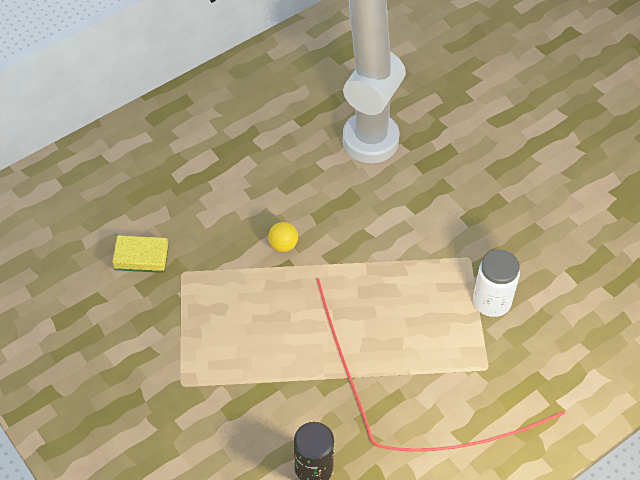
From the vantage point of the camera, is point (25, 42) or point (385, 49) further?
point (25, 42)

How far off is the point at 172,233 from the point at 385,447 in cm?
60.3

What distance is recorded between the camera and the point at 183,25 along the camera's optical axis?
2.42 metres

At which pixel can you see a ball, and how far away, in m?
(283, 236), 2.233 m

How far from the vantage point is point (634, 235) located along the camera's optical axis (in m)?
2.30

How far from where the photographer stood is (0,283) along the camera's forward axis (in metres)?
2.23

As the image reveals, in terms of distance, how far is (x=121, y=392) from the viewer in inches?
82.90

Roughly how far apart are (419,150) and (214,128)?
1.397 ft

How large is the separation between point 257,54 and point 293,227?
0.50 metres

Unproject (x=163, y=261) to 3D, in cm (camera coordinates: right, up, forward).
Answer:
(-29.5, -4.1, 223.0)

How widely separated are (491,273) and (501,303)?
0.08m

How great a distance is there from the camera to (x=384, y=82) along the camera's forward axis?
7.324ft

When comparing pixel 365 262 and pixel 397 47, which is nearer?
pixel 365 262

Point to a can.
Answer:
[313,452]

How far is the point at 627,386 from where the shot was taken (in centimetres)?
211.9

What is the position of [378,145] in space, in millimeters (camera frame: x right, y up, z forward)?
(118, 190, 2381)

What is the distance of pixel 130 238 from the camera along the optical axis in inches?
88.87

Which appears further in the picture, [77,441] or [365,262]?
[365,262]

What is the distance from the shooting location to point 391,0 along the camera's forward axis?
8.727ft
